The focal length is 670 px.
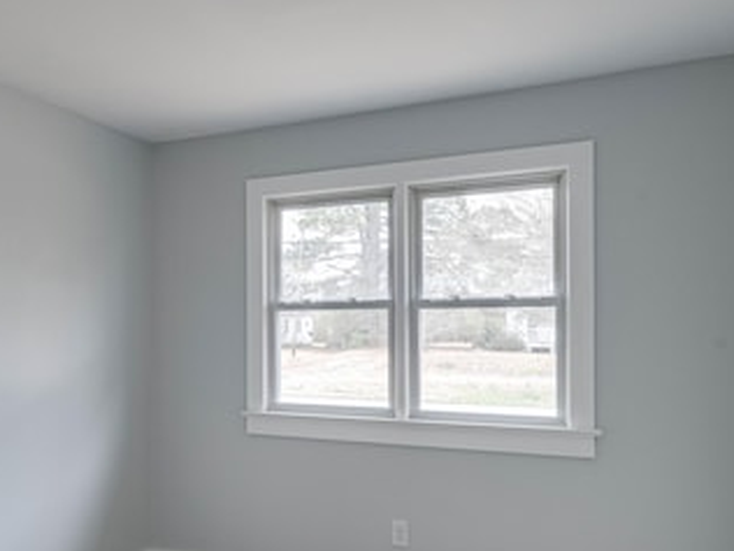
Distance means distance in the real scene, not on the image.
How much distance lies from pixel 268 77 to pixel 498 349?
173 cm

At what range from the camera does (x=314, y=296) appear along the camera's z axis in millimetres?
3855

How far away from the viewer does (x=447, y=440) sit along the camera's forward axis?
3444 mm

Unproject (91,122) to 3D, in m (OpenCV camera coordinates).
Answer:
(-1.51, -0.84, 3.52)

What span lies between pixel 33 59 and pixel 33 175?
0.60 meters

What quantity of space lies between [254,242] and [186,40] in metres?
1.41

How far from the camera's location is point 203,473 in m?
3.83

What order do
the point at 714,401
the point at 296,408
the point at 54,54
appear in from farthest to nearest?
the point at 296,408, the point at 714,401, the point at 54,54

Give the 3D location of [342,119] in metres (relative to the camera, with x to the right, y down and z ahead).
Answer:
(-0.16, -0.83, 3.74)

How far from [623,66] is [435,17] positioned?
42.5 inches

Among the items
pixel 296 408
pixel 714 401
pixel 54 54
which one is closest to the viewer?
pixel 54 54

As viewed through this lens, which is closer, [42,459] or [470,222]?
[42,459]

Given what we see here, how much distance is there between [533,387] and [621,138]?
3.95 ft

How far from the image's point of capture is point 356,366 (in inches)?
147

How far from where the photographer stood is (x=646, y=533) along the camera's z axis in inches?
126

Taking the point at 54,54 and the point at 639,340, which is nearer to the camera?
the point at 54,54

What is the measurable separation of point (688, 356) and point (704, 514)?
679 mm

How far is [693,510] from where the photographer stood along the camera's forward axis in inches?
124

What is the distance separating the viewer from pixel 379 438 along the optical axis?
355 cm

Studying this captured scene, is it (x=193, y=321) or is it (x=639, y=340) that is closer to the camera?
(x=639, y=340)

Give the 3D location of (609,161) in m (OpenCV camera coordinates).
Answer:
(1.06, -0.50, 3.35)

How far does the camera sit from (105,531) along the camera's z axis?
347cm

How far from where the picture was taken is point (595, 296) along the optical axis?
3320 mm
